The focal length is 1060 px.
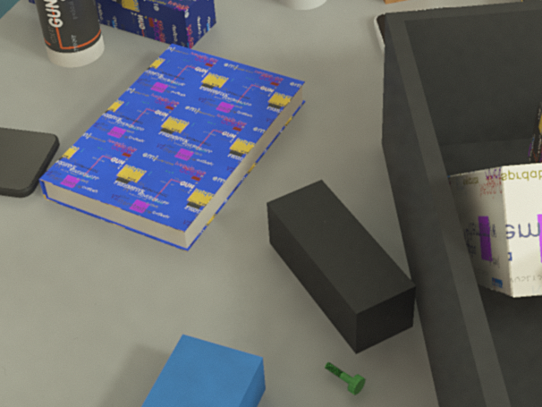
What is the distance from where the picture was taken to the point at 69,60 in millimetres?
898

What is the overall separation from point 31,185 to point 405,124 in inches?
11.39

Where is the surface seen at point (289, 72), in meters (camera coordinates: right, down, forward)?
(0.015, -0.109, 0.882)

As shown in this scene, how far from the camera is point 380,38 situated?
89.8 centimetres

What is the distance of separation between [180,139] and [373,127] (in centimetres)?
15.2

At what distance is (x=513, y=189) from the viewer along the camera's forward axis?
0.543 m

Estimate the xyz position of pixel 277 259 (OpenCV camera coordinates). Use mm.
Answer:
(5, 39, 732)

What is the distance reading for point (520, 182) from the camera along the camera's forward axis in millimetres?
543

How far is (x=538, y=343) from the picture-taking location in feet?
2.185

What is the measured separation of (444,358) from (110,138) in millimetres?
326

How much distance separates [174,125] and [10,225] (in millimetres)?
145

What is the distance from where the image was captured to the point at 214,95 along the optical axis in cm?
83.3

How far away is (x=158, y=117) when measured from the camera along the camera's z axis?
0.816 meters

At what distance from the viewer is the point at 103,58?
91.0 cm

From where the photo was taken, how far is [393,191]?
2.520 ft

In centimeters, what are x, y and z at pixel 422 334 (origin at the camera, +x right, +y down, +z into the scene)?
(9.7, 8.4, 67.9)
